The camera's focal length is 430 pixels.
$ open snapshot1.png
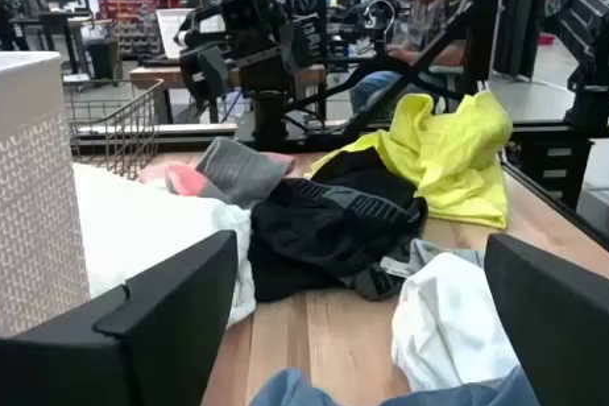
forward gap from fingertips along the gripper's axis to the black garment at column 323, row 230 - 28.5 cm.
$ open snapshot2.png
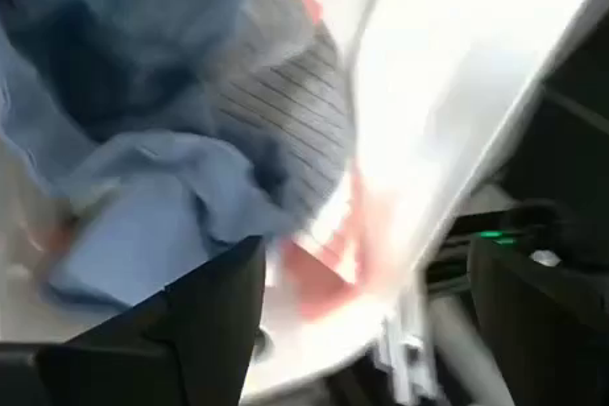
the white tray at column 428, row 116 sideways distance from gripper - Right by 2.5 cm.
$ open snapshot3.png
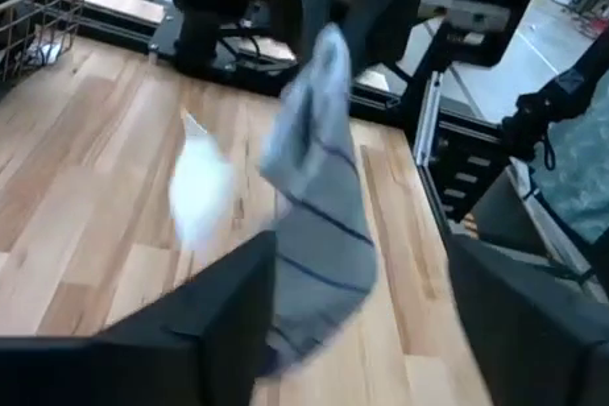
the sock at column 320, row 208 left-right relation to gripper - Left.
